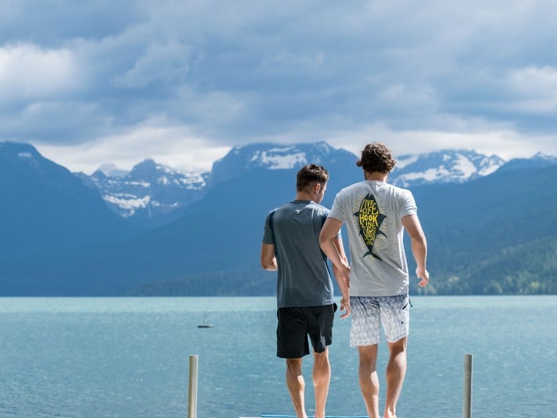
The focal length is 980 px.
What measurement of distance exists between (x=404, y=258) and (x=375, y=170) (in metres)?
0.94

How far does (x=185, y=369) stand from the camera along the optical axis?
150ft

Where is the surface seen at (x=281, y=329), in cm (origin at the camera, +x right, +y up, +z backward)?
(4, -125, -1019)

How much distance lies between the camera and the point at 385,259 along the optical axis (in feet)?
32.0

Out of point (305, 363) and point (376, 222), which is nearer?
point (376, 222)

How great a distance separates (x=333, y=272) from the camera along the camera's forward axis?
10632 millimetres

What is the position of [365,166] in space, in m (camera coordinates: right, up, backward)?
(0.89, 0.43, -9.92)

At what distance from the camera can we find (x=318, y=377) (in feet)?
34.2

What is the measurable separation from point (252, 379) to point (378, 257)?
32434mm

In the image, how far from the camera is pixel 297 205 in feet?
33.3

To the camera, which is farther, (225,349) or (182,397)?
(225,349)

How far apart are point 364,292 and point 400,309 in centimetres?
39

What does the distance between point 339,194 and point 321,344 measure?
157 centimetres

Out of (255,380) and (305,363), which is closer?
(255,380)

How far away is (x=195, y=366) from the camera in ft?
37.8

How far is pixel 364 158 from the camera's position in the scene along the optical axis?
32.5 ft

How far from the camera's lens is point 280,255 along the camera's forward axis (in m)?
10.2

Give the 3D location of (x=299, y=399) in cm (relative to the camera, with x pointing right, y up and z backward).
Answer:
(23, -202, -1045)

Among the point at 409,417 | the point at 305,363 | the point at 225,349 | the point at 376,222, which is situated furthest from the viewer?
the point at 225,349

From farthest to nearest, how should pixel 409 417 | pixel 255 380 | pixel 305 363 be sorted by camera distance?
pixel 305 363 → pixel 255 380 → pixel 409 417

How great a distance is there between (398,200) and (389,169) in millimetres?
337

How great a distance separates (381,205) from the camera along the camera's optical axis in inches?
381

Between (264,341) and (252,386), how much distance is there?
111 feet
